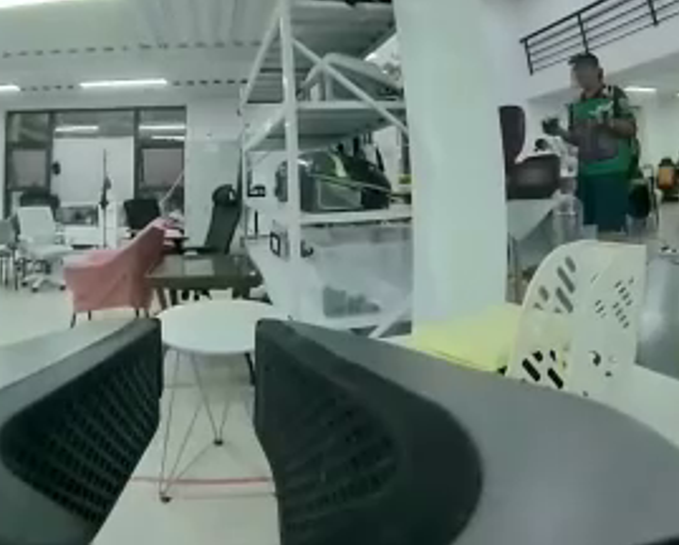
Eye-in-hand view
Question: For this photo, is the spot at pixel (526, 273) or the spot at pixel (175, 478) closer to the camera?
Answer: the spot at pixel (175, 478)

Question: Which one is less deep in the scene, the spot at pixel (273, 256) or the spot at pixel (435, 3)?
Answer: the spot at pixel (435, 3)

Question: Could you estimate how far the spot at pixel (185, 129) is from the camera (m)?
Answer: roughly 4.66 m

Question: I want to know how far the spot at pixel (498, 266) is from the camera. Report lengths in m.
Answer: roughly 1.40 m

Question: Estimate depth: the spot at pixel (453, 233). Report lengths in m.
Answer: roughly 1.33 m

Question: Q: distance between the spot at pixel (526, 273) and the spot at pixel (185, 129) (m)?
Answer: roughly 4.35 m

Question: Say how far the spot at pixel (273, 256) is from the spot at pixel (175, 478). Report lengths in m.
Answer: roughly 1.48 m

